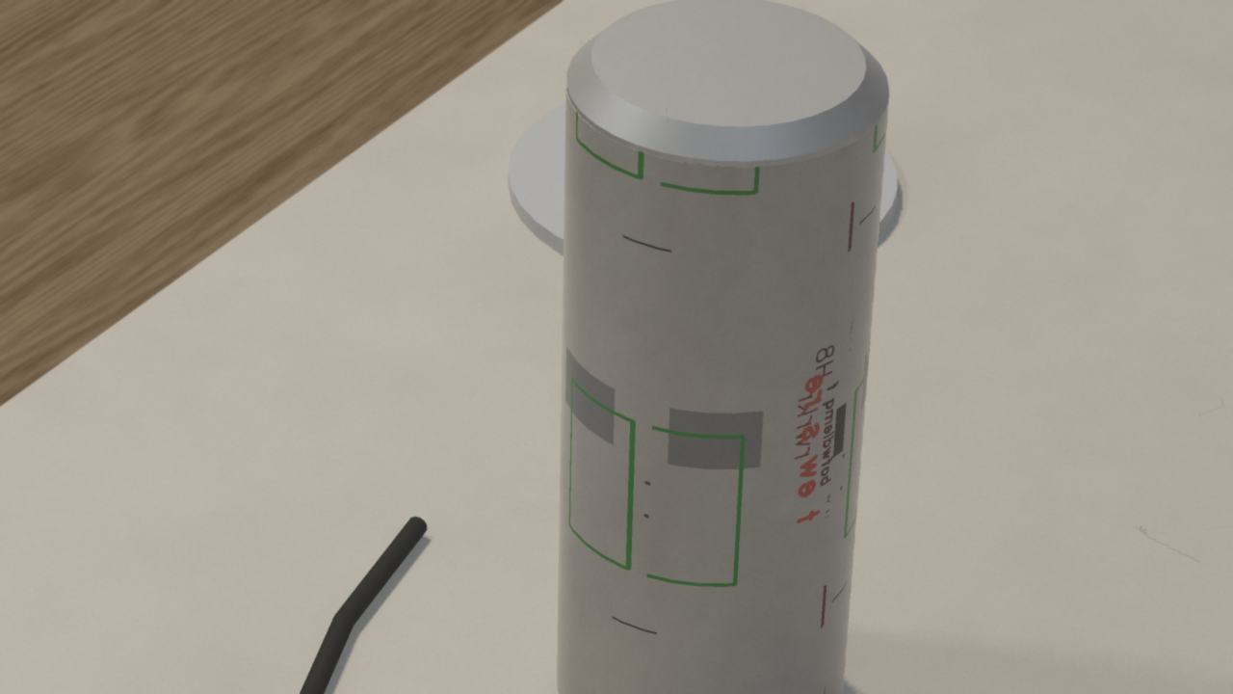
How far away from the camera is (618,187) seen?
0.519 m

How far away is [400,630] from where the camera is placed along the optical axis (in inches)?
24.28

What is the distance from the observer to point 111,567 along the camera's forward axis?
631 millimetres

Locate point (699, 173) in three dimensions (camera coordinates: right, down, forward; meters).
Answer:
(0.013, -0.027, 0.510)

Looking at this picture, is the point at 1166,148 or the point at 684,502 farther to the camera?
the point at 1166,148

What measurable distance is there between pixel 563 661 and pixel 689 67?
0.121m

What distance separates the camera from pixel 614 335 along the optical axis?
1.754ft

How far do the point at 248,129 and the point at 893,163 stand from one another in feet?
4.759

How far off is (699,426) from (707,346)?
0.052 ft

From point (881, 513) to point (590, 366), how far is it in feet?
0.418

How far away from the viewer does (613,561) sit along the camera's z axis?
55.9 centimetres

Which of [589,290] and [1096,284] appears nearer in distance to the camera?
[589,290]

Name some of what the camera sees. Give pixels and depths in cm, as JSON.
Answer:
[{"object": "can", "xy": [715, 348], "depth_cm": 52.8}]

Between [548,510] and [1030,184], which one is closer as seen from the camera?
[548,510]

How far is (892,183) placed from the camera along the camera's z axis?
75.5cm

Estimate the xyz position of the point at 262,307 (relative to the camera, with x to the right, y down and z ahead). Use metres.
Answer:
(-0.078, -0.009, 0.711)

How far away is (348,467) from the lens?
26.03 inches

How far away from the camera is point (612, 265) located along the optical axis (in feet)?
1.731
